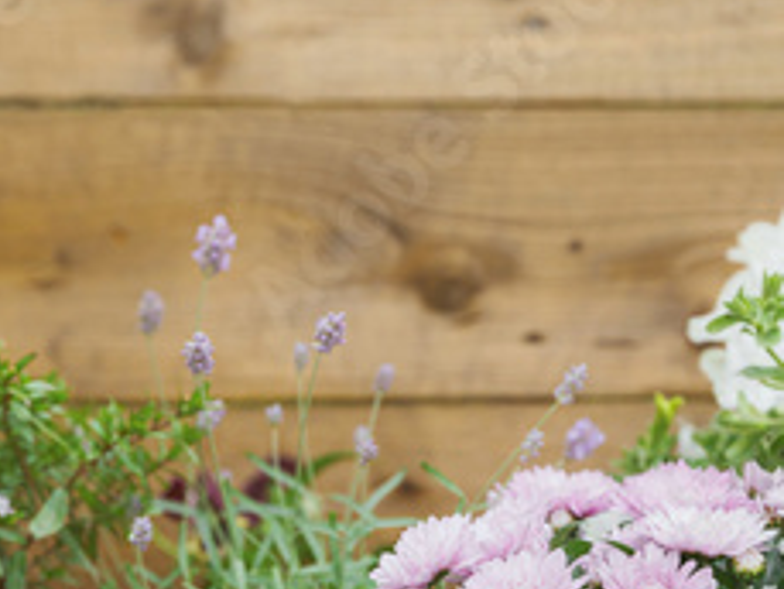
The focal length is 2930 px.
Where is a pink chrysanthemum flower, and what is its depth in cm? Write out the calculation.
Position in the image: (703, 529)
Edges: (631, 529), (768, 532)
Span in the image = √((768 − 631)² + (532 − 529)²) = 137 px
True span ≈ 5.4 cm
Distance from the camera = focal length × true span ÷ span in the image = 2930 × 5.4 ÷ 137 = 115.5 cm
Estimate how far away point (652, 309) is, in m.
1.669
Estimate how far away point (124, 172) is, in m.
1.689
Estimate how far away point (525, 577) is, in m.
1.147
